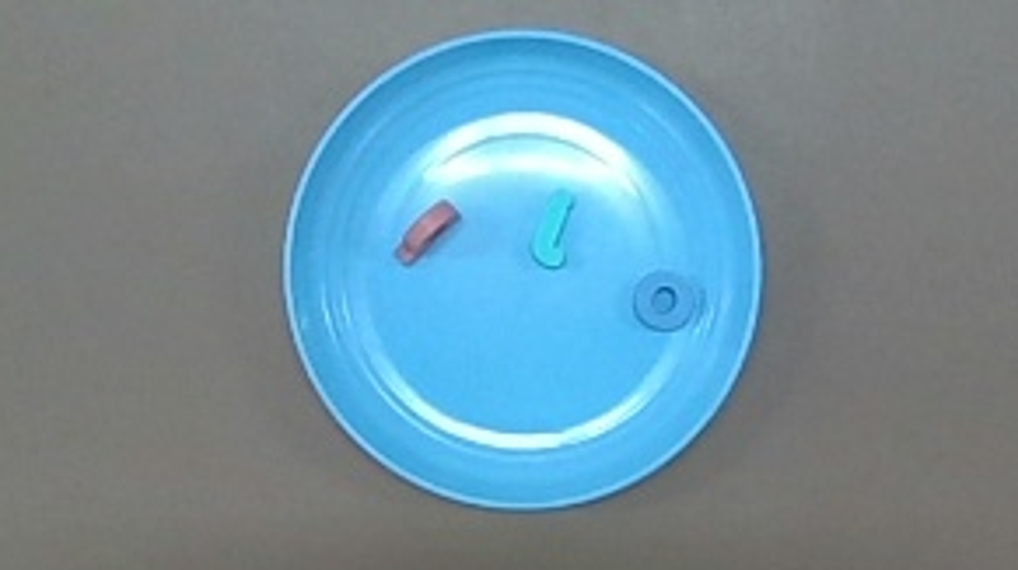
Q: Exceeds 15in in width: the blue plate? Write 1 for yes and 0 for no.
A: 0
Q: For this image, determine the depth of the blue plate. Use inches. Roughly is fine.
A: Around 23in.
